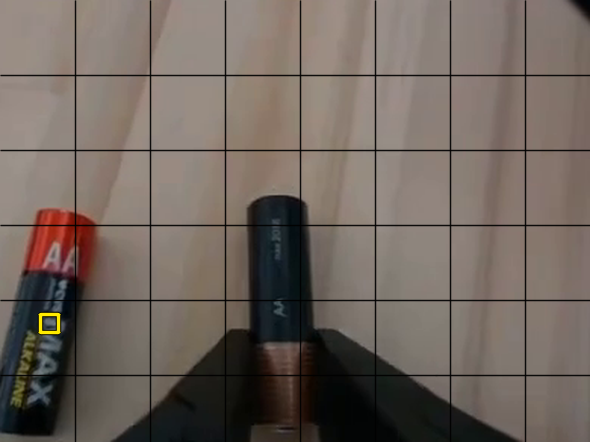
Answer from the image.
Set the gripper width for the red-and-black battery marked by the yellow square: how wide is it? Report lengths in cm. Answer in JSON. {"result_cm": 1.2}
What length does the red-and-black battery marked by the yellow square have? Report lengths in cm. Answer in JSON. {"result_cm": 4.2}
